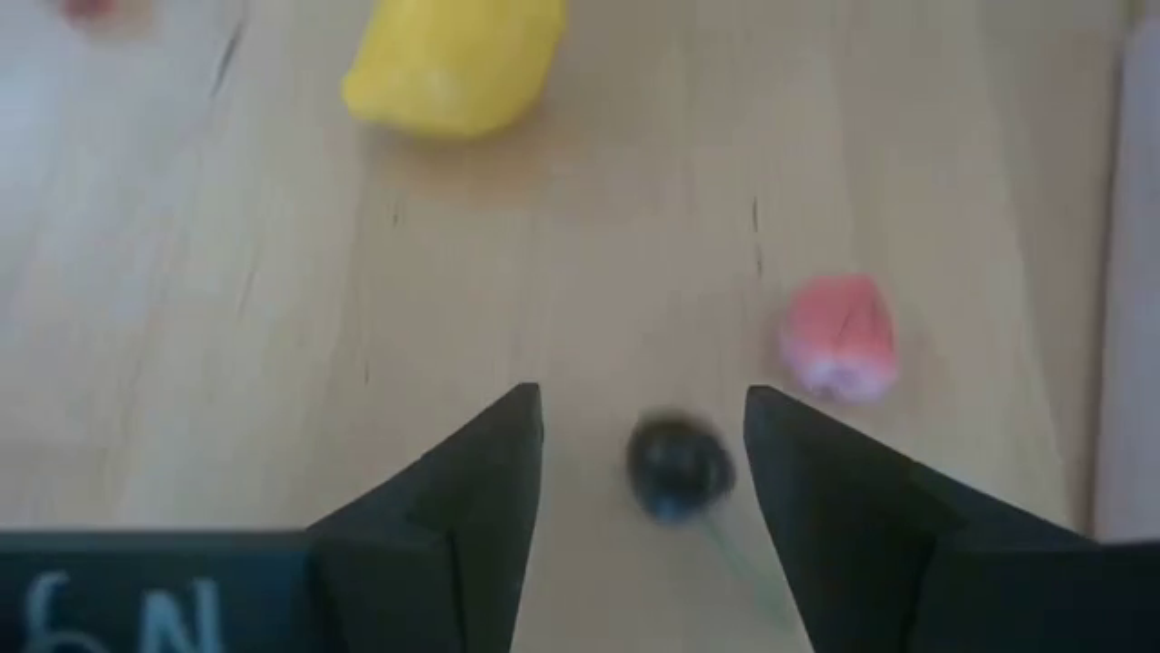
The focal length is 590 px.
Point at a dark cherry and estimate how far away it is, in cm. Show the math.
Location: (680, 465)
Edges: (631, 485), (722, 444)
Size in pixels = √((722 - 631)² + (485 - 444)²) = 100 px
Actual size ≈ 2.2 cm
Depth = focal length · actual size / size in pixels = 590 · 2.2 / 100 = 13.0 cm
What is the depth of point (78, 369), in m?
0.148
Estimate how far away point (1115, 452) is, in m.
0.143
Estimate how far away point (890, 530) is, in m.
0.067
